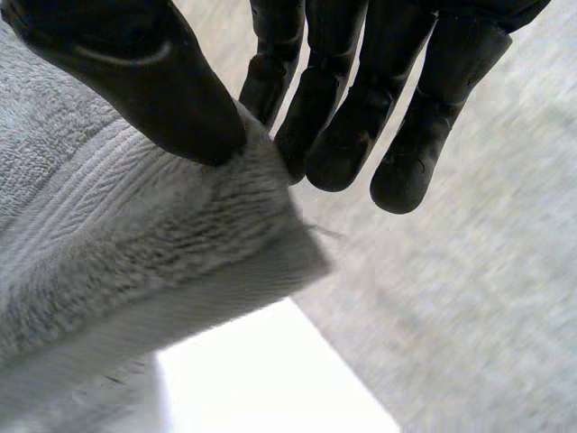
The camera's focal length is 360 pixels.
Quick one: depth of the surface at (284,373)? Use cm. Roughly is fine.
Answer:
Around 57 centimetres.
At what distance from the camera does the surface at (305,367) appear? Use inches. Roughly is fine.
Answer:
About 24 inches.
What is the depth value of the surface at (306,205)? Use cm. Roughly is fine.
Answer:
The camera is 72 centimetres from the surface at (306,205).
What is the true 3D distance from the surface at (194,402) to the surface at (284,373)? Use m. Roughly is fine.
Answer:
They're about 0.19 metres apart.
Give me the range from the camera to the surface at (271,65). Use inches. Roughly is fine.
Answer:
6 inches.
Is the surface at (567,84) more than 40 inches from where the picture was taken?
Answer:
Nope
